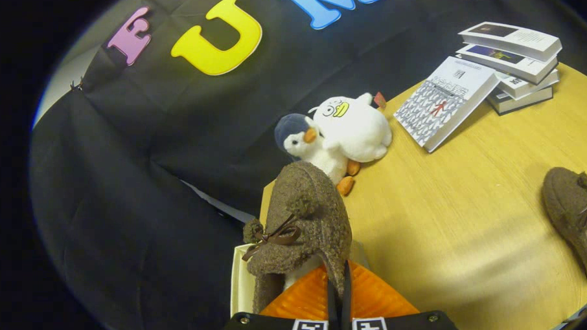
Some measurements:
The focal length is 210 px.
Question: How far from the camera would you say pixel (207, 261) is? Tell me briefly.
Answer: The z-distance from the camera to pixel (207, 261) is 76.4 centimeters.

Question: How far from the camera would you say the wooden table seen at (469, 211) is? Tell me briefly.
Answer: The z-distance from the camera to the wooden table seen at (469, 211) is 24.2 centimeters.

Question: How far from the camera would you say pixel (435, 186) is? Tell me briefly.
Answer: The z-distance from the camera to pixel (435, 186) is 31.7 centimeters.

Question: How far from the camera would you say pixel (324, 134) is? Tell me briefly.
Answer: The z-distance from the camera to pixel (324, 134) is 46.1 centimeters.

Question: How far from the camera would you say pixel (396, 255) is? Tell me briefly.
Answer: The z-distance from the camera to pixel (396, 255) is 30.2 centimeters.

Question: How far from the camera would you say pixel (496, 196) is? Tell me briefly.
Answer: The z-distance from the camera to pixel (496, 196) is 21.4 centimeters.

